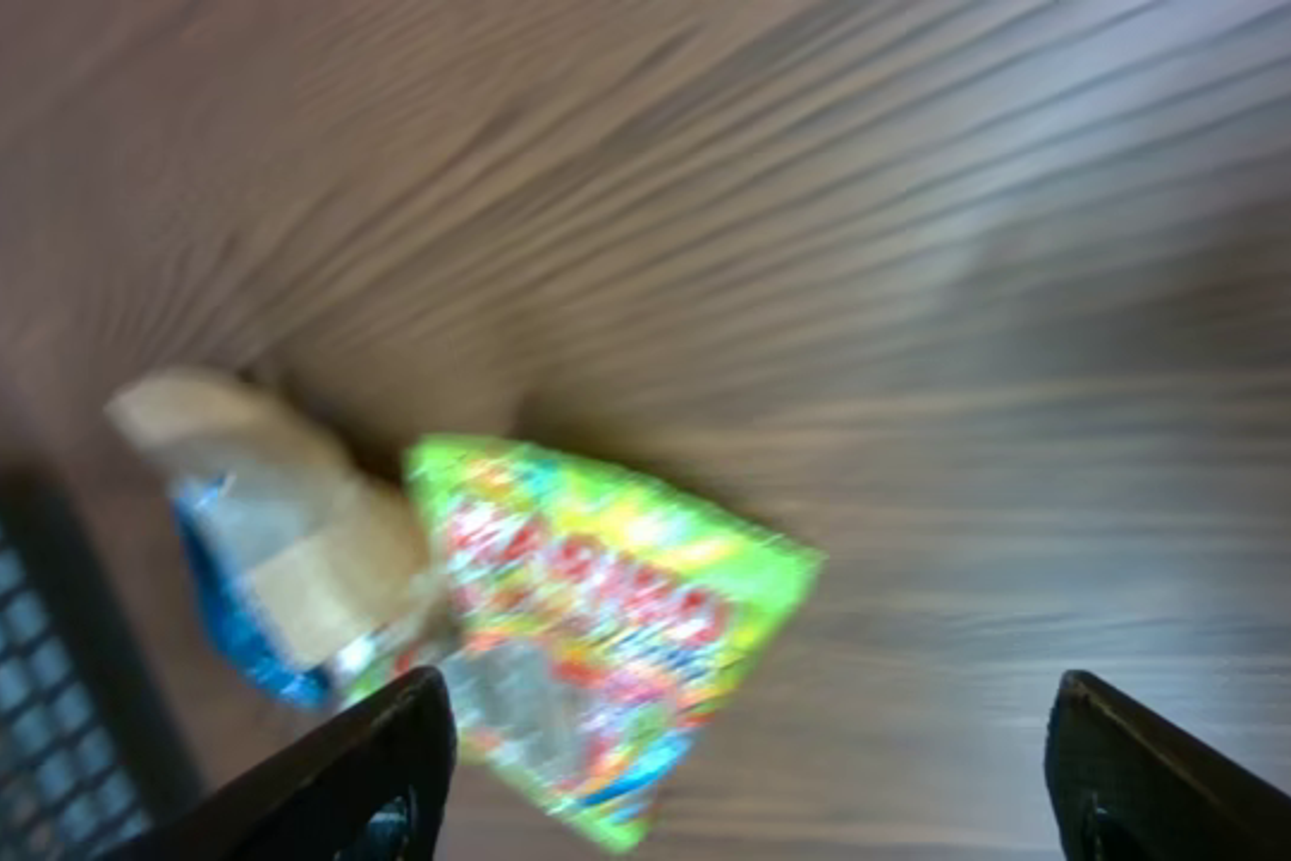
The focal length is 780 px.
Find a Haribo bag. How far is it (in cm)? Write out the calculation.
Position in the image: (627, 594)
Edge pixels: (423, 516), (719, 705)
Apparent size = √((719 − 423)² + (705 − 516)²) = 351 px
Real size ≈ 13.1 cm
Depth = focal length × real size / apparent size = 780 × 13.1 / 351 = 29.1 cm
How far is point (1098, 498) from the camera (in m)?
0.21
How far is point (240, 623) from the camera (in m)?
0.41
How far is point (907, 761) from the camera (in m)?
0.28
